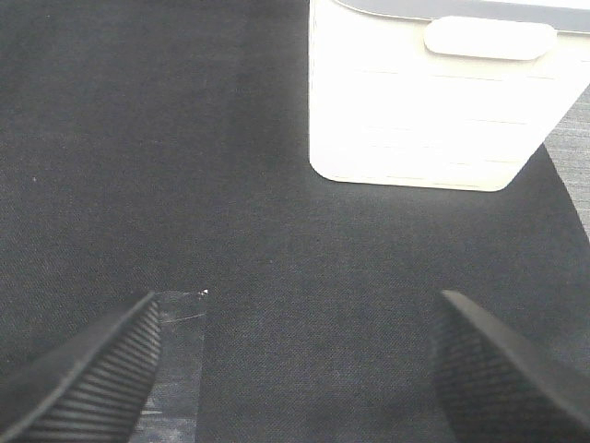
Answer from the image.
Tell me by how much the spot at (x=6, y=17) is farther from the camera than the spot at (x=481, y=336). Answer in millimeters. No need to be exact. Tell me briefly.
About 503 mm further away.
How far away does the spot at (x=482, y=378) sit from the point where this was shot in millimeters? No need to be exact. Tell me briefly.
93 mm, roughly.
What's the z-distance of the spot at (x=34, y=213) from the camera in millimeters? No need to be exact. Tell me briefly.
I'd say 412 mm.
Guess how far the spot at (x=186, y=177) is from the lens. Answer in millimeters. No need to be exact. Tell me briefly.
I'd estimate 455 mm.
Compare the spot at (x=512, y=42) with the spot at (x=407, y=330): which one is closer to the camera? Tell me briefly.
The spot at (x=512, y=42) is closer.
